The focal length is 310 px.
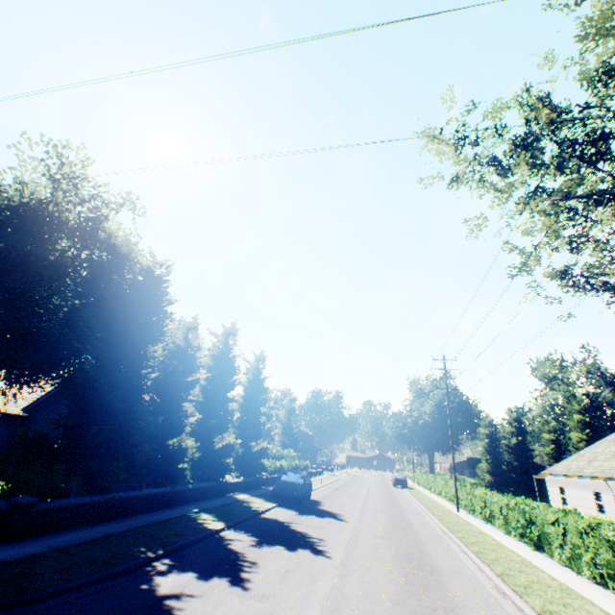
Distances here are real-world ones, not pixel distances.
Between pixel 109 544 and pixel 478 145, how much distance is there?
2104 centimetres

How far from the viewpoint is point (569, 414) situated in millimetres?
52562

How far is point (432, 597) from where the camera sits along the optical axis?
736 centimetres

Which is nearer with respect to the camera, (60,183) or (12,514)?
(12,514)

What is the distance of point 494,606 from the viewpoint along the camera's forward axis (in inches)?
285

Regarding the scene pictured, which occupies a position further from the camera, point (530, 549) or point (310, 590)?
point (530, 549)

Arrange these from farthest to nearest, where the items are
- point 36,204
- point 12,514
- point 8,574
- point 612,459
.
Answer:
1. point 612,459
2. point 36,204
3. point 12,514
4. point 8,574

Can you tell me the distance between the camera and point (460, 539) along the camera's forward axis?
13.4m

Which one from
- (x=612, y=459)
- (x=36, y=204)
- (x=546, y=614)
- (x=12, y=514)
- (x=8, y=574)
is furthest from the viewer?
(x=612, y=459)

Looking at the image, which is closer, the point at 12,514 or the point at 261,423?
the point at 12,514

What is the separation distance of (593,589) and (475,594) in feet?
13.7

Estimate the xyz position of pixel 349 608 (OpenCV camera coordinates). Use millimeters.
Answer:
(859, 6188, 6316)

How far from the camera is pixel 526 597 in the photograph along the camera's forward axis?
771 centimetres

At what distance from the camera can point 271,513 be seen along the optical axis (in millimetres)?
15078

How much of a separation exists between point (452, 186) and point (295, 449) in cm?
6328

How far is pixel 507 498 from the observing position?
15750 millimetres

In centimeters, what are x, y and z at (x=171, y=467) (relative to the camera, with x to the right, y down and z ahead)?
(-634, 746, 1434)

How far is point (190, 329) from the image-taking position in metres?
17.5

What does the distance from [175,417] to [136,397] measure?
3.56 metres

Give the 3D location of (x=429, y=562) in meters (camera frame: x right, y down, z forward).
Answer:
(3.97, 8.32, 10.03)

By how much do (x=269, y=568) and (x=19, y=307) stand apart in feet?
43.2

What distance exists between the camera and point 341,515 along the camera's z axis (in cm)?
1653

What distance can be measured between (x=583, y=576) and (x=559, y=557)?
2245 millimetres
